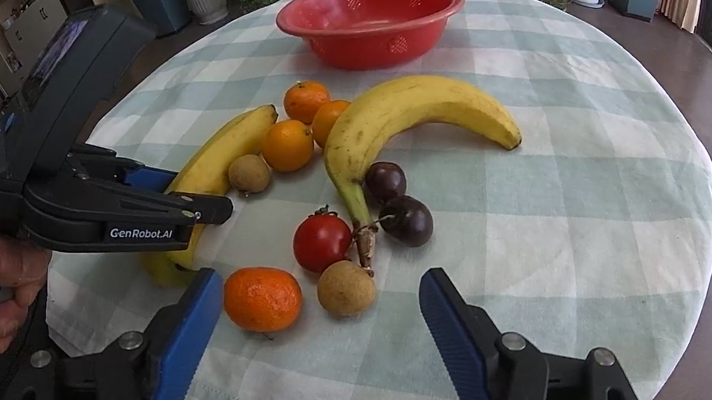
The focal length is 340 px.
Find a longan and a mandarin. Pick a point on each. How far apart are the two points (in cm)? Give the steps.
Longan: pixel (346, 288), depth ≈ 15.2 cm
Mandarin: pixel (262, 298), depth ≈ 14.7 cm
Offset across the image ≈ 3.9 cm
Depth offset = 15.2 − 14.7 = 0.5 cm
Total distance = √(offset across the image² + depth offset²) = √(3.9² + 0.5²) = 3.9 cm
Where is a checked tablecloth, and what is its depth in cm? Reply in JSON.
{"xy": [569, 243], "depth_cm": 15.3}
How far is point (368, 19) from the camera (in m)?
0.387
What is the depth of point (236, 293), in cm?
14.9
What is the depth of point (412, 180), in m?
0.213
